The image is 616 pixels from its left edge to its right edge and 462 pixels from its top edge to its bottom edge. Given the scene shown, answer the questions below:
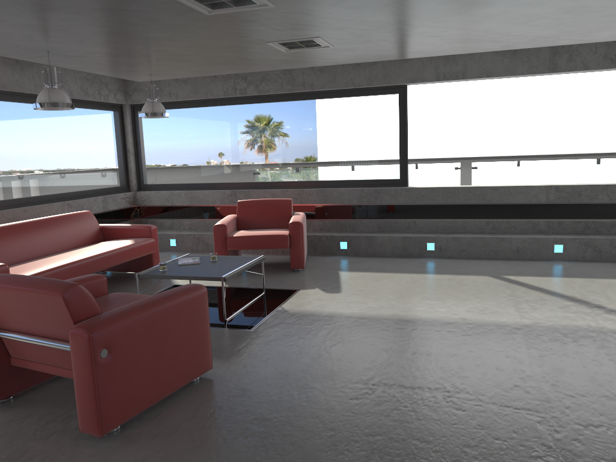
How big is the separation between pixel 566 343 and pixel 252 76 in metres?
6.04

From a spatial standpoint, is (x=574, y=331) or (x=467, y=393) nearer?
(x=467, y=393)

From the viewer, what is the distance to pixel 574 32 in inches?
212

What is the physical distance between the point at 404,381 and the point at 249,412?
107 cm

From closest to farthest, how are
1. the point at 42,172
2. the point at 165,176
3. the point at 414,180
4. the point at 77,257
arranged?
the point at 77,257 < the point at 42,172 < the point at 165,176 < the point at 414,180

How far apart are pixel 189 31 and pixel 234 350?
9.14 feet

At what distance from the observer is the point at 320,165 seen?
843 centimetres

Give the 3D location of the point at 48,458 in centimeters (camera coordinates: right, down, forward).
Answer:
(-138, 121, 283)

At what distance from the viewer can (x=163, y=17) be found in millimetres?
4177

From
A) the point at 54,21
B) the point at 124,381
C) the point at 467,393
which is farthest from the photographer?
the point at 54,21

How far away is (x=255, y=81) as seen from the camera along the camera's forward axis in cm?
833

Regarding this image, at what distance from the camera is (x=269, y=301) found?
5.67 meters

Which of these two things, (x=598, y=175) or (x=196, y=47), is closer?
(x=196, y=47)

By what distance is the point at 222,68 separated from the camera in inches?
267

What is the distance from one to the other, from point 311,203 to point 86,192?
11.5ft

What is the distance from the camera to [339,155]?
8317 millimetres

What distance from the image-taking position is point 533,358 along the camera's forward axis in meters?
3.90

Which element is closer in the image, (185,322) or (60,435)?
(60,435)

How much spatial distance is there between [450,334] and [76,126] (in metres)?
6.47

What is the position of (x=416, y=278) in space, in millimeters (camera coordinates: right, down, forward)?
(1298, 572, 6375)

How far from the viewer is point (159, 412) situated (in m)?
3.29

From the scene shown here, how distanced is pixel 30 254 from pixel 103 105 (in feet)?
11.5

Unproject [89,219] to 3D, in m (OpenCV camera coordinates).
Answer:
(-2.88, -0.15, 7.04)
